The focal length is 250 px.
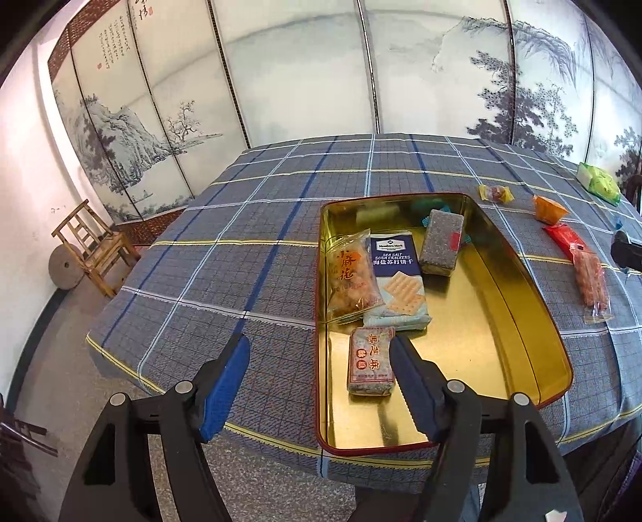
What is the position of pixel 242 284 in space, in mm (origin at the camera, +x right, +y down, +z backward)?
(-85, 13, -265)

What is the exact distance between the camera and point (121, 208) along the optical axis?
4.164ft

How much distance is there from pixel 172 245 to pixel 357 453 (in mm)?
396

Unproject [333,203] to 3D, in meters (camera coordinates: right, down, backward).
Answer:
(0.015, -0.075, -0.258)

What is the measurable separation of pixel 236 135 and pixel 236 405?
0.968m

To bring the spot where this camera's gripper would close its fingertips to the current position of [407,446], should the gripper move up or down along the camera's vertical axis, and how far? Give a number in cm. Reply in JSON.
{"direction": "down", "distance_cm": 5.1}

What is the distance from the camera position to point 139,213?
50.83 inches

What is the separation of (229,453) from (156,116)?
146.4 centimetres

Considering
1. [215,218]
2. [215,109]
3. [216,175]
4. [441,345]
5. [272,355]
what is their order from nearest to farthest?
1. [441,345]
2. [272,355]
3. [215,218]
4. [215,109]
5. [216,175]

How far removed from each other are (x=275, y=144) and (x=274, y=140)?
0.591ft

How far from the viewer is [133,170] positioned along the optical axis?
3.431 feet

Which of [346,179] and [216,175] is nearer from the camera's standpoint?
[346,179]

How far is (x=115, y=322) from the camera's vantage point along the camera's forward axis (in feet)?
0.846

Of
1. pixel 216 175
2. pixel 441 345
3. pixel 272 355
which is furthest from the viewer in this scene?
pixel 216 175

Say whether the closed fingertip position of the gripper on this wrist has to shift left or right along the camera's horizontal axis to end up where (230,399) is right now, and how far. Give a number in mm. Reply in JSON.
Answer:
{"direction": "left", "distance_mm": 34}

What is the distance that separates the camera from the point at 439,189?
13.56 inches

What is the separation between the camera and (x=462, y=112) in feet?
1.907

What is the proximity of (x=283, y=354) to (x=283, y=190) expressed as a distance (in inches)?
12.10

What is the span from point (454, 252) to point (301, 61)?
2.580ft

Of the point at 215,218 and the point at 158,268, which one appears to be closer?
the point at 158,268

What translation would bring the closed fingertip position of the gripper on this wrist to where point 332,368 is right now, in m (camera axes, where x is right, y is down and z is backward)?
(0.011, 0.040, -0.053)

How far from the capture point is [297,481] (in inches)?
21.42

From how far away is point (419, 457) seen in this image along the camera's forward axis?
0.412 feet

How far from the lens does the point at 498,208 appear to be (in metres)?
0.292

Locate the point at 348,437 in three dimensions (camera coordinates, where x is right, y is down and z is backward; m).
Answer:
(0.020, 0.115, -0.144)

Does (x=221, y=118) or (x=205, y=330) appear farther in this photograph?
(x=221, y=118)

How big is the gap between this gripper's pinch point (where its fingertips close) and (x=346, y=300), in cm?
6.9
